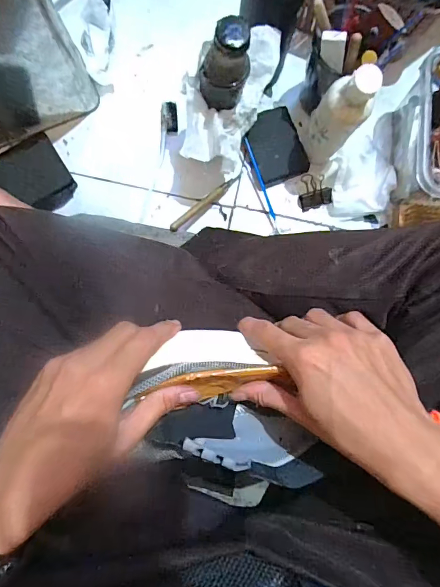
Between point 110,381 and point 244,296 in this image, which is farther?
point 244,296

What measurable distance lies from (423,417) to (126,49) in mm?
544

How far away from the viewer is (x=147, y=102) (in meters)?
0.517

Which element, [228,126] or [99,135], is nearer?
[228,126]

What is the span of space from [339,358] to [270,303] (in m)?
0.133

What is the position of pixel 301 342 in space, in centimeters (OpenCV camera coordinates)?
(5.7, 3.4, 26.8)

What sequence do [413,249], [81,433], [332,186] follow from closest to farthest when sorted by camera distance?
[81,433], [413,249], [332,186]

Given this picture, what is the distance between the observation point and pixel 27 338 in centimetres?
30.8

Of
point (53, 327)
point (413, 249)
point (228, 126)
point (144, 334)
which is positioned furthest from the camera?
point (228, 126)

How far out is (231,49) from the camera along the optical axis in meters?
0.346

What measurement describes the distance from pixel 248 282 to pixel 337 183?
20.3cm

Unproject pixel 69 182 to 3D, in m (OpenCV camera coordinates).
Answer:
(-0.192, -0.142, 0.492)

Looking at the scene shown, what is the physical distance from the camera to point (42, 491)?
22.8cm

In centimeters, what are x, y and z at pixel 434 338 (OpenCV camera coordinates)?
(18.6, 3.9, 33.2)

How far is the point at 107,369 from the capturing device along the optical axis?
0.244 meters

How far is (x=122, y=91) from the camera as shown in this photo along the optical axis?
1.681ft

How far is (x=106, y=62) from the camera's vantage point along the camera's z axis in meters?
0.501

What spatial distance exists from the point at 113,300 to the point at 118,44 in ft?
1.235

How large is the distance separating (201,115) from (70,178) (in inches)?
7.63

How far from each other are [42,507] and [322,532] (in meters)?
0.237

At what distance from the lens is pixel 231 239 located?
436 millimetres

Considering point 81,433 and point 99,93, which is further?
point 99,93

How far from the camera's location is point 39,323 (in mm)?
314
